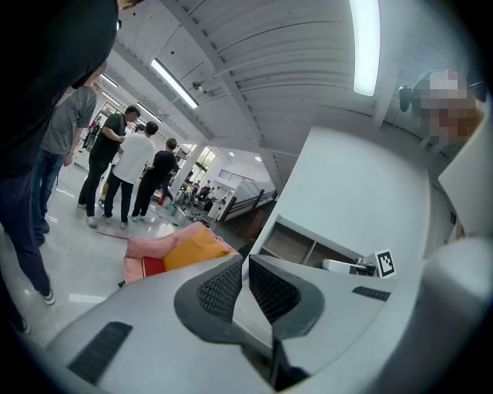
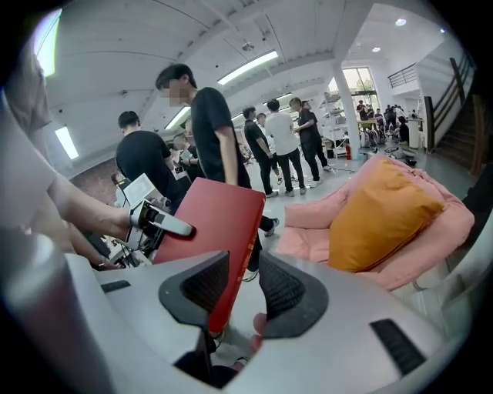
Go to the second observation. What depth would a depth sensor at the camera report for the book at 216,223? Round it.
0.2 meters.
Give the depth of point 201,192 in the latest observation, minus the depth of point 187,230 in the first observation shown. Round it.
-0.8 meters.
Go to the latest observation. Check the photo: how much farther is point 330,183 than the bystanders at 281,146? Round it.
0.3 meters.
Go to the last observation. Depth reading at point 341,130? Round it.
2.6 meters.
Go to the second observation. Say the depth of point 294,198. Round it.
2.0 meters.
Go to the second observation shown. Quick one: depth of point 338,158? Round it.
2.9 meters.
